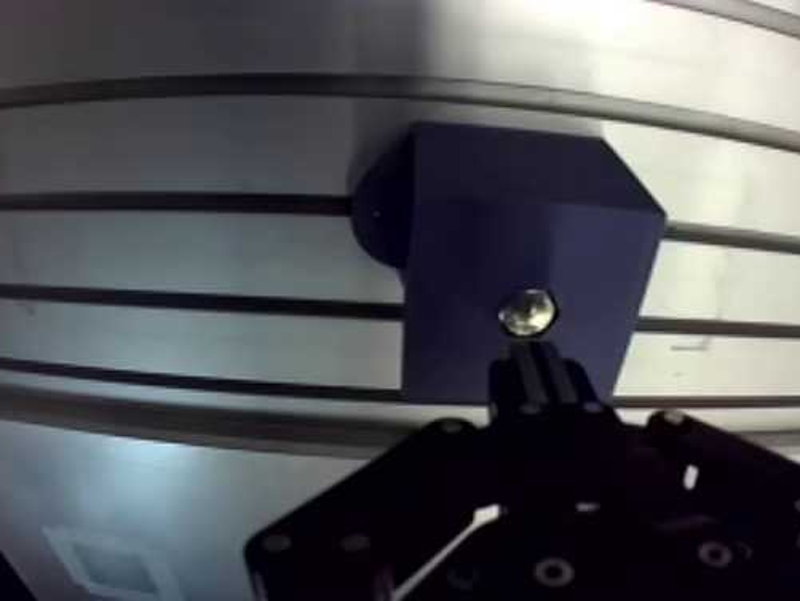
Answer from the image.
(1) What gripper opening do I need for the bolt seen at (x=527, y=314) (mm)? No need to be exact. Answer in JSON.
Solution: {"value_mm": 18}
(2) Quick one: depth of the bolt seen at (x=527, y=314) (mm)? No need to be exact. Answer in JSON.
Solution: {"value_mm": 185}
